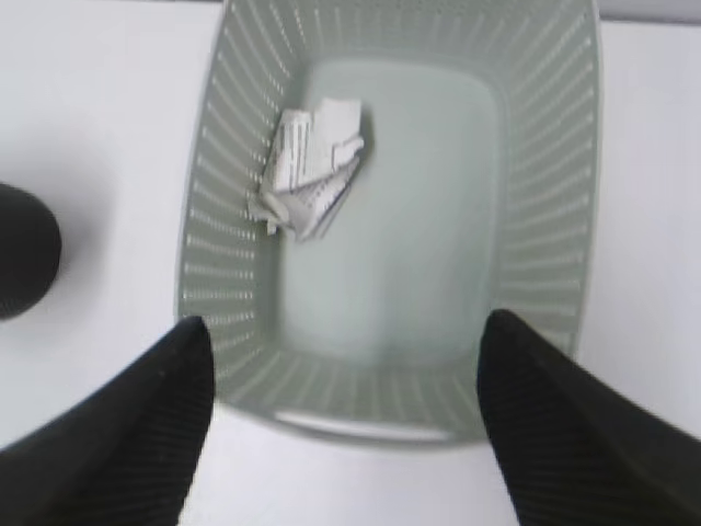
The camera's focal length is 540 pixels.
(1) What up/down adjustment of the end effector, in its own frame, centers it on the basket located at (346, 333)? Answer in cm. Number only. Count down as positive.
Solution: 8
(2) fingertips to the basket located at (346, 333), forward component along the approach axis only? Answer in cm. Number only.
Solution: 13
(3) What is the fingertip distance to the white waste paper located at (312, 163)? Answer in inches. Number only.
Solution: 7
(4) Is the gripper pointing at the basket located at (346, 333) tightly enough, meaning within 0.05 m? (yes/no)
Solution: No
